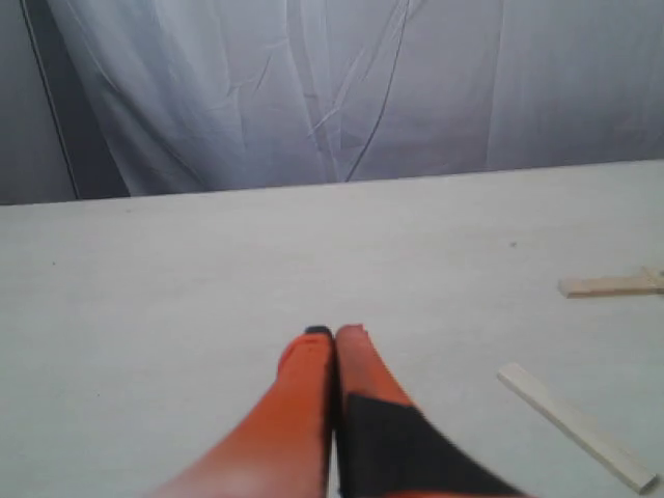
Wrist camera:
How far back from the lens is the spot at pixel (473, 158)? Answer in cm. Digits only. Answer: 85.4
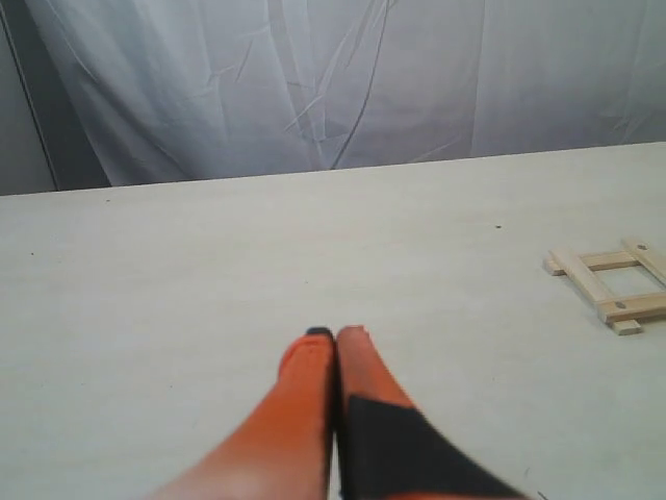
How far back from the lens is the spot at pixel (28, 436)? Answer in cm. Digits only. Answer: 33.7
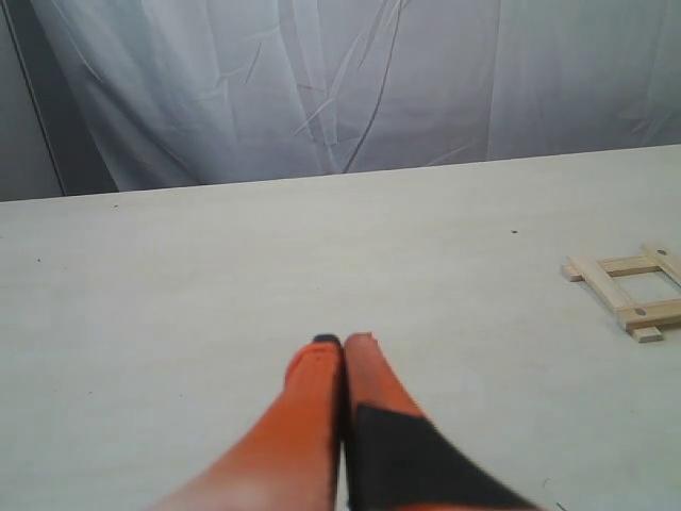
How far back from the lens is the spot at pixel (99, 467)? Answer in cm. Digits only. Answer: 32.5
